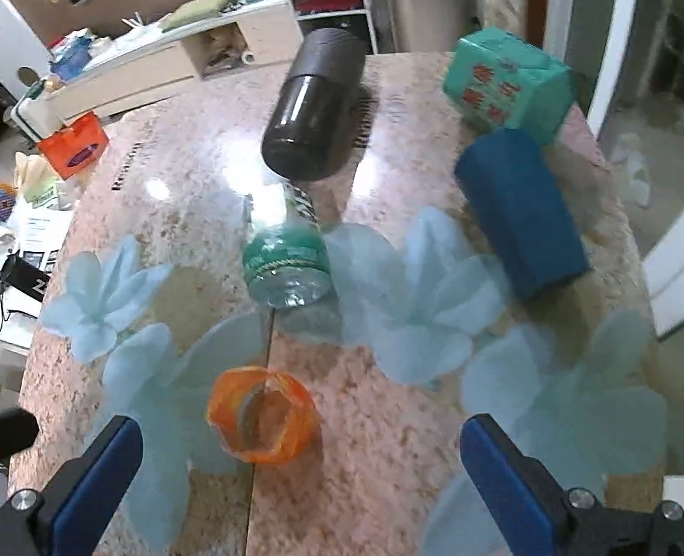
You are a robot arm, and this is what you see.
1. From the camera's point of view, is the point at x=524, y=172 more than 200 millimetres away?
yes
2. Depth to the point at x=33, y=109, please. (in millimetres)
approx. 1794 millimetres
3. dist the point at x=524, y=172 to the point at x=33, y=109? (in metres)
approx. 2.947 metres
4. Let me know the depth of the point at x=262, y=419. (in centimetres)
approx. 26.7 centimetres
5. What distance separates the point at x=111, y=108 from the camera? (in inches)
approx. 74.6 inches
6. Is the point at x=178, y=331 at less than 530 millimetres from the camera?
yes
